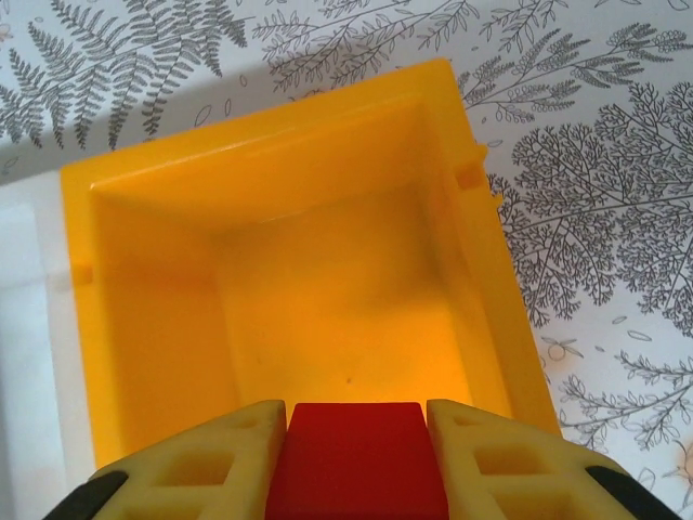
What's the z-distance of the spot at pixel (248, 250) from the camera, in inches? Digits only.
7.6
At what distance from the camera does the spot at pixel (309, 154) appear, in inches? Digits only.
5.4
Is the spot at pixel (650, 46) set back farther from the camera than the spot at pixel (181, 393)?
yes
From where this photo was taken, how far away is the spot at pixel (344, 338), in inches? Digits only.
7.2
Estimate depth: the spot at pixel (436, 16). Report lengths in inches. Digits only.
7.8
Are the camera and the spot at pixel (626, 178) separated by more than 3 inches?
yes
